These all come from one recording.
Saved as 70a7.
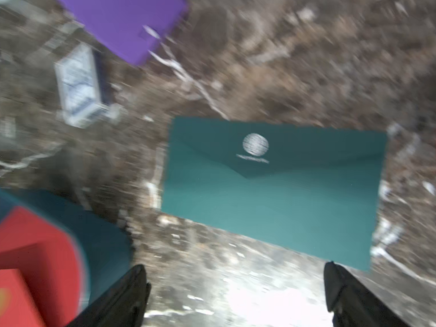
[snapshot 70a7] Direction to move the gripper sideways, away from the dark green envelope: left.
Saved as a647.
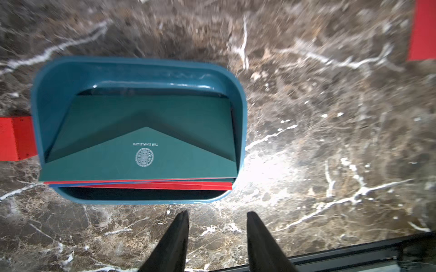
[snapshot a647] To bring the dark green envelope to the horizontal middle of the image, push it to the right.
